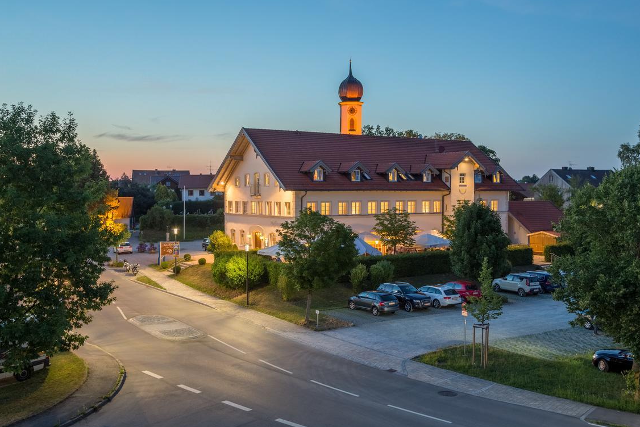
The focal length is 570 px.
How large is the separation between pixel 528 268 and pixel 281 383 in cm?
3359

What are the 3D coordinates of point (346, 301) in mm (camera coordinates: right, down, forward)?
(1633, 5414, 35232)

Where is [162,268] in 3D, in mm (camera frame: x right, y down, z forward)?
(-13624, 4711, 49890)

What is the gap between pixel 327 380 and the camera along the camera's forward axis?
19985mm

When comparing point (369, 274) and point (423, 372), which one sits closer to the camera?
point (423, 372)

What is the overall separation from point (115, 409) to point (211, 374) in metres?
4.09

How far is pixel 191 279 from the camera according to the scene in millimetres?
43607

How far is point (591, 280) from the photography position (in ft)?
58.5

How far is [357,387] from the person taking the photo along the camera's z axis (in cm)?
1918

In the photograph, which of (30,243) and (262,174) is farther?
(262,174)

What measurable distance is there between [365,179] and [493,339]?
2626cm

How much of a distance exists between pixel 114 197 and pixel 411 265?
34737mm

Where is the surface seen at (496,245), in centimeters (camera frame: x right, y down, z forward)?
(1120, 202, 3606)

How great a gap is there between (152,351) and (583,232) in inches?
688

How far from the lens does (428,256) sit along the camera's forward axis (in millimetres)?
42159

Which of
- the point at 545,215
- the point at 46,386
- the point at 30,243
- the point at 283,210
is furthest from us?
the point at 545,215

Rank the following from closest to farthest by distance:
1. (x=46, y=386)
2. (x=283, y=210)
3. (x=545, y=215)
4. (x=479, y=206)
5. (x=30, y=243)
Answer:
(x=30, y=243) → (x=46, y=386) → (x=479, y=206) → (x=283, y=210) → (x=545, y=215)

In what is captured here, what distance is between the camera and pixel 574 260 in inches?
738

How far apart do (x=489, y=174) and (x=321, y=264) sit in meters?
33.6

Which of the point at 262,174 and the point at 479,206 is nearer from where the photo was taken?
the point at 479,206

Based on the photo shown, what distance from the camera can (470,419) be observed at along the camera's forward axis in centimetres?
1610

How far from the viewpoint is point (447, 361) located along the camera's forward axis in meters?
22.5

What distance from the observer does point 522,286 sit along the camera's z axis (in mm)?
38329
